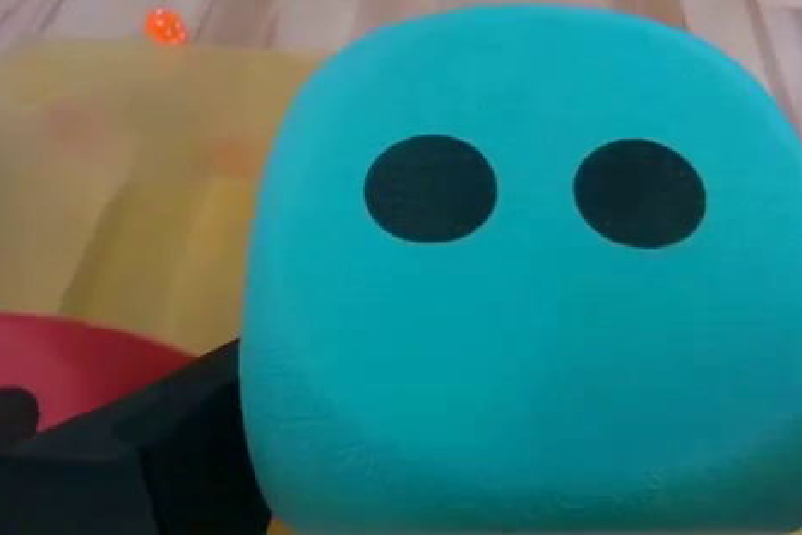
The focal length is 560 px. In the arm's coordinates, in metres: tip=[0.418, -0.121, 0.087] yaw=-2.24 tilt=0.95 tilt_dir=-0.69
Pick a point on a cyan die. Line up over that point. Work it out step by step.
Cyan die: at (552, 276)
Going straight down, the gripper lands at: (529, 328)
Error right in the picture ≈ -0.001 m
Error up in the picture ≈ -0.011 m (measured parallel to the ground, though from here the point appears above the landing spot)
Picture right, in the arm's axes = (cos(yaw), sin(yaw)) = (cos(-2.24), sin(-2.24)) = (-0.620, -0.784)
Picture up, in the arm's axes = (-sin(yaw), cos(yaw)) = (0.784, -0.620)
Move = error right × picture right + error up × picture up = -0.001 × (-0.620, -0.784) + (-0.011) × (0.784, -0.620) = (-0.008, 0.008) m
New position = tip + move = (0.418, -0.121) + (-0.008, 0.008) = (0.410, -0.113) m
Length of the move = √((-0.008)² + 0.008²) = 0.011 m
Lined up before moving (within 0.02 m)? 0.011 < 0.02, so yes
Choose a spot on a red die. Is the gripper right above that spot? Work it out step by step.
Red die: at (29, 390)
Going straight down, the gripper lands at: (529, 328)
Error right in the picture ≈ -0.104 m
Error up in the picture ≈ -0.008 m
Picture right, in the arm's axes = (cos(yaw), sin(yaw)) = (cos(-2.24), sin(-2.24)) = (-0.620, -0.784)
Picture up, in the arm's axes = (-sin(yaw), cos(yaw)) = (0.784, -0.620)
Move = error right × picture right + error up × picture up = -0.104 × (-0.620, -0.784) + (-0.008) × (0.784, -0.620) = (0.058, 0.086) m
New position = tip + move = (0.418, -0.121) + (0.058, 0.086) = (0.476, -0.035) m
Length of the move = √(0.058² + 0.086²) = 0.104 m
Lined up (within 0.02 m)? 0.104 ≥ 0.02, so no
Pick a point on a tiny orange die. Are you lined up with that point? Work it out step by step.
Tiny orange die: at (167, 30)
Going straight down, the gripper lands at: (529, 328)
Error right in the picture ≈ -0.164 m
Error up in the picture ≈ 0.191 m
Picture right, in the arm's axes = (cos(yaw), sin(yaw)) = (cos(-2.24), sin(-2.24)) = (-0.620, -0.784)
Picture up, in the arm's axes = (-sin(yaw), cos(yaw)) = (0.784, -0.620)
Move = error right × picture right + error up × picture up = -0.164 × (-0.620, -0.784) + 0.191 × (0.784, -0.620) = (0.251, 0.010) m
New position = tip + move = (0.418, -0.121) + (0.251, 0.010) = (0.669, -0.111) m
Length of the move = √(0.251² + 0.010²) = 0.251 m
Lined up (within 0.02 m)? 0.251 ≥ 0.02, so no
